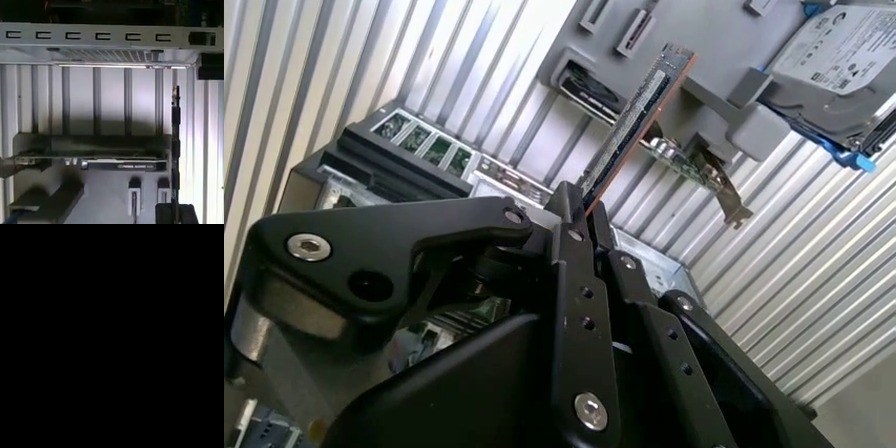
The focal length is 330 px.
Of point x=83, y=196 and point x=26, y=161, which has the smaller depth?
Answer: point x=26, y=161
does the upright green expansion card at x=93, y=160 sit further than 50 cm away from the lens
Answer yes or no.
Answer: No
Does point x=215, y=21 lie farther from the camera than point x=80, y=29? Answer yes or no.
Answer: Yes
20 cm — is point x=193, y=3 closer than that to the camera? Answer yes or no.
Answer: No
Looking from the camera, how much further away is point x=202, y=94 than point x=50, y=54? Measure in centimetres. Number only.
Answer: 9.8
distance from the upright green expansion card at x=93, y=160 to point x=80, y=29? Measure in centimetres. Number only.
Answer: 14.5
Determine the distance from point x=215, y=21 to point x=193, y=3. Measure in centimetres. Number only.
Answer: 3.3
